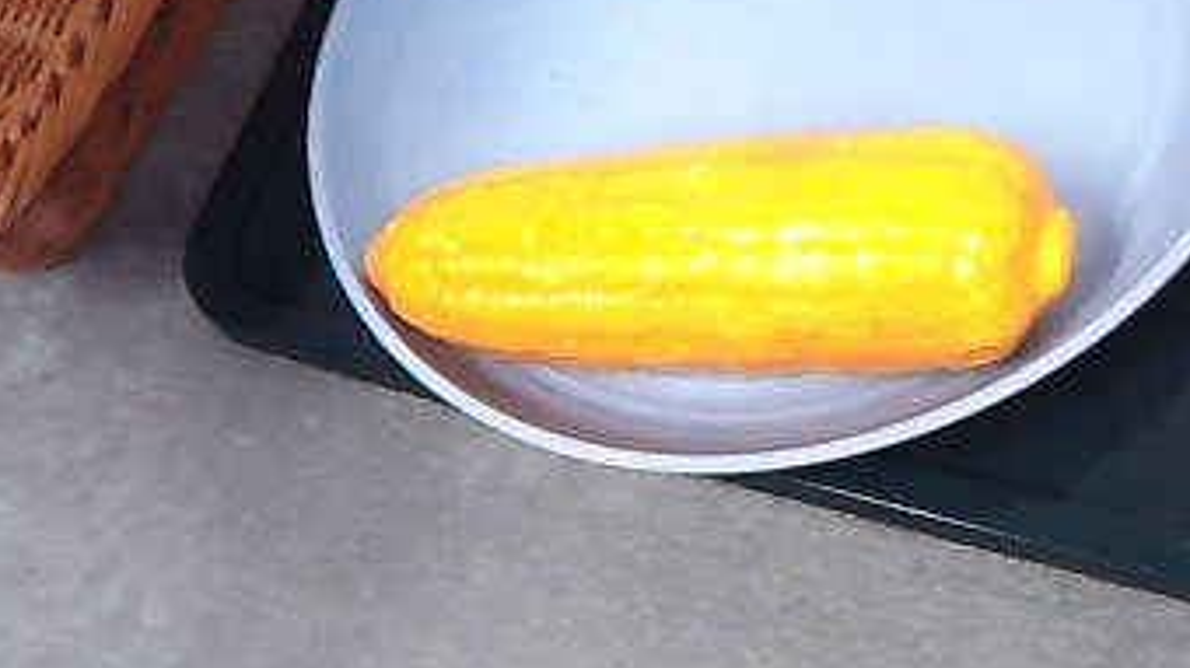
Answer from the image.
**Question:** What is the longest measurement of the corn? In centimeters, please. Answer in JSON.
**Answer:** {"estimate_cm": 13.7}

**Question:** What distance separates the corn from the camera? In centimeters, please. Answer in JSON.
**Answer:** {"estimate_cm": 28.8}

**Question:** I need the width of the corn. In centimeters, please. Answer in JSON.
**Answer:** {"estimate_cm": 4.2}

